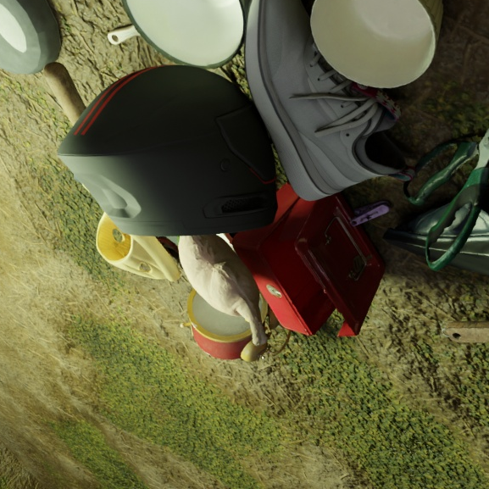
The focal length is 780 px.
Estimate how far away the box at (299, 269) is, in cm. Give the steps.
Edges: (276, 193), (362, 325)
Actual span ≈ 19.0 cm
Apparent span = sqrt((362 - 276)^2 + (325 - 193)^2) = 158 px
Depth = focal length * actual span / apparent span = 780 * 19.0 / 158 = 93.8 cm
